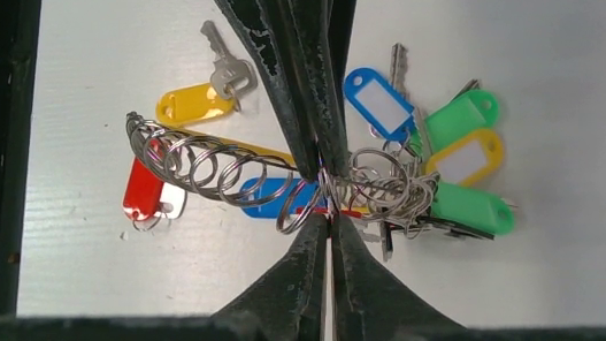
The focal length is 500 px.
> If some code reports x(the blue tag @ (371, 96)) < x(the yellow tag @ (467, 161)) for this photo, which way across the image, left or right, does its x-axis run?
right
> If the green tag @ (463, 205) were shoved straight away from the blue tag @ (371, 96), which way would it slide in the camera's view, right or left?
right
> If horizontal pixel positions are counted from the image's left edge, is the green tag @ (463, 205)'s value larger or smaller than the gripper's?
larger
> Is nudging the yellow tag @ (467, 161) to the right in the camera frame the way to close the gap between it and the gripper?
no
